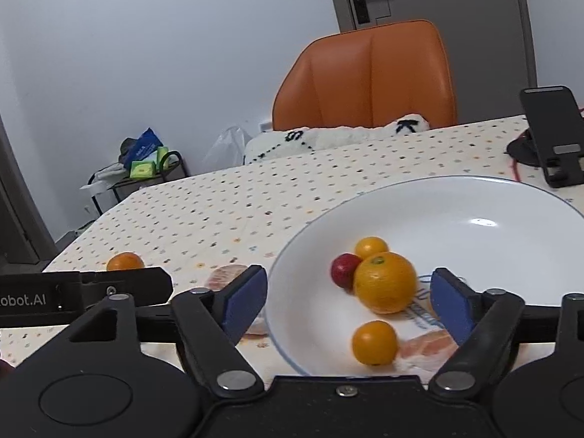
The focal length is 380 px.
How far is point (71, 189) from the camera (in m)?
2.157
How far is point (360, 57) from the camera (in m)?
0.854
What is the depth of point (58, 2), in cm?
159.3
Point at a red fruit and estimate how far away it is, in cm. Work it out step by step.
Position in the image: (344, 270)
Edges: (339, 287), (349, 253)
Size in the image = sqrt((349 - 339)^2 + (287 - 253)^2) = 35 px
Physical size ≈ 2.4 cm
Depth = focal length * physical size / size in the image = 380 * 2.4 / 35 = 26.1 cm
